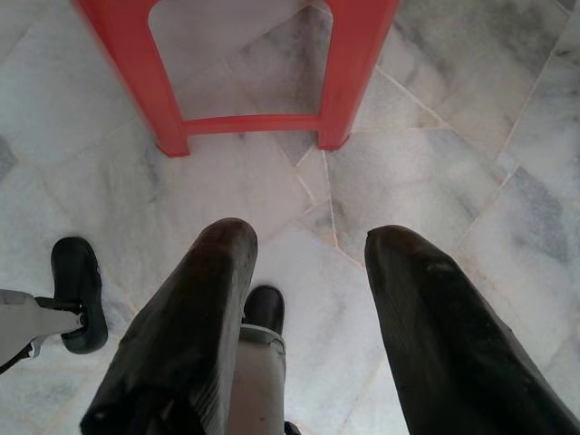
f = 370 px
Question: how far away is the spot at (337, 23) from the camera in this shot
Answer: 32 centimeters

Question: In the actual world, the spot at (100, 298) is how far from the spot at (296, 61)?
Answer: 55 centimeters

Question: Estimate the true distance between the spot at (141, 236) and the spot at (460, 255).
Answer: 57 centimeters

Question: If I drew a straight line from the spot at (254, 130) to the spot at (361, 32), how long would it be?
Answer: 25 centimeters

